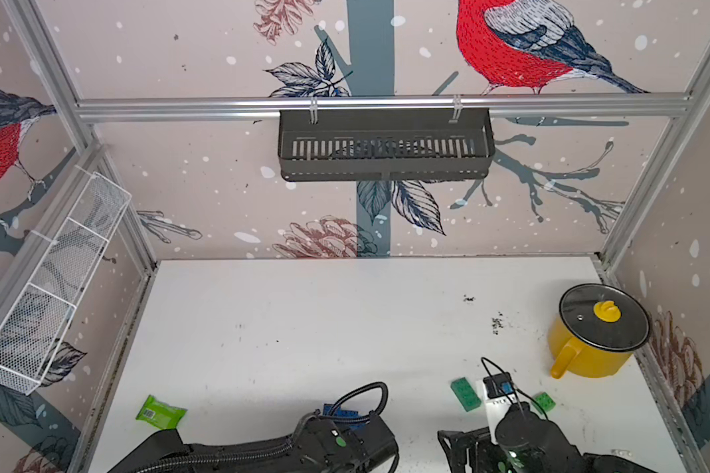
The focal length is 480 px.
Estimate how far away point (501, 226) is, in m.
1.203
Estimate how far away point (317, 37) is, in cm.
87.7
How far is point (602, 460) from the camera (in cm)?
57.0
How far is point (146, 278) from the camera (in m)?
1.263
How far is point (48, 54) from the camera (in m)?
0.848
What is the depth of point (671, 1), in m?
0.824
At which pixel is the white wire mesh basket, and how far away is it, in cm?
(27, 341), 81.2 cm
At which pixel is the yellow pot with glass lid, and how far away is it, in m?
(597, 328), 0.958 m
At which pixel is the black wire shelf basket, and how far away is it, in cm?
(316, 145), 95.4 cm
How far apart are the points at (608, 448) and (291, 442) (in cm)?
67.1
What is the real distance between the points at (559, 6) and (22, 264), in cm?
98.7
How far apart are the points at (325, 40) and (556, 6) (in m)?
0.406
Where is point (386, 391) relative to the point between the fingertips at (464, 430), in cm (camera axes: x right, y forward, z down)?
-12.4, -0.9, -6.3
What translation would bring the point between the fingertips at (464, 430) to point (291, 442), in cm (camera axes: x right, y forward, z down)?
-25.0, -19.1, -3.7
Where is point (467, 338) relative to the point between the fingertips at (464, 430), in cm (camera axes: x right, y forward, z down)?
8.0, 32.1, -12.0
